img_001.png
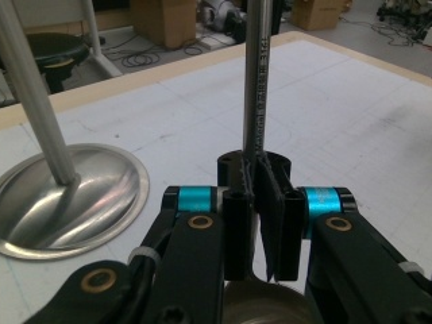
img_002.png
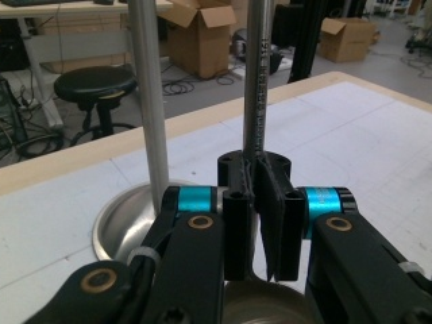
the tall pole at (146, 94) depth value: 8.8 inches.
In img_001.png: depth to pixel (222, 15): 102.2 inches.
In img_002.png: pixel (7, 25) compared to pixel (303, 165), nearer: Pixel (303, 165).
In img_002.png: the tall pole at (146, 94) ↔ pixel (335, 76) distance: 28.7 inches.
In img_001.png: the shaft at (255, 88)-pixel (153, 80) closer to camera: The shaft at (255, 88).
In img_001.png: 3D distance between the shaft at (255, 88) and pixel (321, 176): 10.2 inches.
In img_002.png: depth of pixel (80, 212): 13.1 inches.
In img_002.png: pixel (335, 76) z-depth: 31.9 inches.
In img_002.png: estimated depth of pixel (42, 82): 68.3 inches.
